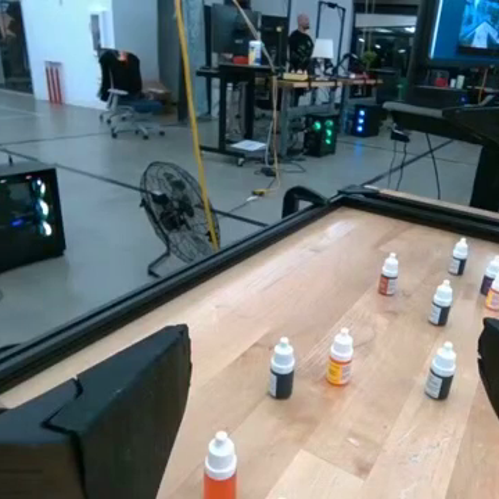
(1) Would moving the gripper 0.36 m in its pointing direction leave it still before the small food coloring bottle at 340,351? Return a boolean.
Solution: false
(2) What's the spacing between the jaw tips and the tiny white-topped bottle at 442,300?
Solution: That's about 0.38 m.
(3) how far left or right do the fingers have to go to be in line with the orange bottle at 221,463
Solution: Probably 0.05 m left.
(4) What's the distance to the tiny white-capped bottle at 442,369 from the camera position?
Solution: The tiny white-capped bottle at 442,369 sits about 0.35 m away.
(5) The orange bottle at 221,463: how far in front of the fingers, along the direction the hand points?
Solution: About 0.10 m, forward only.
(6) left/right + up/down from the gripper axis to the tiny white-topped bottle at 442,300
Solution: The sideways and vertical offset from the gripper's axis to the tiny white-topped bottle at 442,300 is 0.14 m right and 0.15 m down.
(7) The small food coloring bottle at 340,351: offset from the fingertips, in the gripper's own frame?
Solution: In the gripper's own frame, the offset from the fingertips to the small food coloring bottle at 340,351 is 0.03 m right, 0.14 m down and 0.22 m forward.
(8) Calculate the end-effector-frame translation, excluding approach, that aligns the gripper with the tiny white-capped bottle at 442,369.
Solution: Shift it 0.11 m right and 0.15 m down.
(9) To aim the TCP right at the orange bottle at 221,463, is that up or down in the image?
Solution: Down, as the camera sees it.
